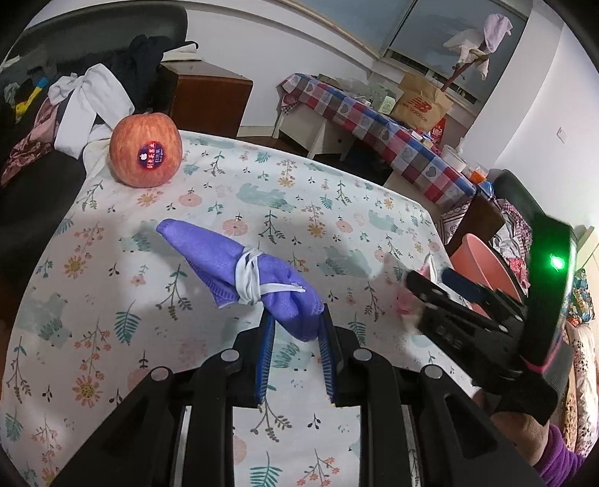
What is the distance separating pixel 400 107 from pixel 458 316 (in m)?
1.497

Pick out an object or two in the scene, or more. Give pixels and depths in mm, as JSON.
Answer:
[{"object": "tabletop", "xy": [109, 318], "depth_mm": 110}, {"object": "purple mask", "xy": [238, 267], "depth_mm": 110}, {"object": "apple", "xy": [146, 155], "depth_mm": 160}]

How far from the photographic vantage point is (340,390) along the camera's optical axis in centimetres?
6.4

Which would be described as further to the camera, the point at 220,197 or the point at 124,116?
the point at 124,116

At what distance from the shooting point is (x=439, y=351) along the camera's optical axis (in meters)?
0.201

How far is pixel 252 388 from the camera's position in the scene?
0.209 ft

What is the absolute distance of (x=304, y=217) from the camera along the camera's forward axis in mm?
257

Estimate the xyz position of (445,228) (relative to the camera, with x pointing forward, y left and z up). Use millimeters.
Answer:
(938, -679, 76)

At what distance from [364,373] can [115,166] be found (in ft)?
0.791

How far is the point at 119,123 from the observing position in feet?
0.481

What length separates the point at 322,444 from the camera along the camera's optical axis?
0.355ft

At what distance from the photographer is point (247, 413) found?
0.362ft

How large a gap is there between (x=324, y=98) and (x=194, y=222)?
1.324 m

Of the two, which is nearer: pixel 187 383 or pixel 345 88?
pixel 187 383

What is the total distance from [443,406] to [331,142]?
160.2 cm

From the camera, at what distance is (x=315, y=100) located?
1225 mm

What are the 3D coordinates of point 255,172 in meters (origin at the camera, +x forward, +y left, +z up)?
(0.281, 0.054, 0.089)

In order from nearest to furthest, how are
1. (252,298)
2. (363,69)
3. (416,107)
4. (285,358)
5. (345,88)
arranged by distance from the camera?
(252,298) < (285,358) < (416,107) < (345,88) < (363,69)
